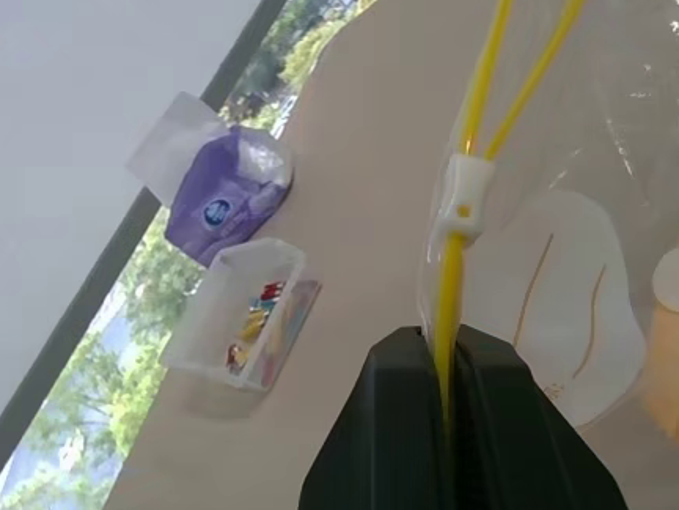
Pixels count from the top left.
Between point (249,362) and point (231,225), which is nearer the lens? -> point (249,362)
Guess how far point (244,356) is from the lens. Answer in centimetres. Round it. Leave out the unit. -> 43
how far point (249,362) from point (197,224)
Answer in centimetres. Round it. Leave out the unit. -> 21
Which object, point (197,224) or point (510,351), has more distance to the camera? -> point (197,224)
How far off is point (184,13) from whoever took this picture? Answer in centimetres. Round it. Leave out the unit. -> 81
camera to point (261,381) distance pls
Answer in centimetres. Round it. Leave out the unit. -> 40
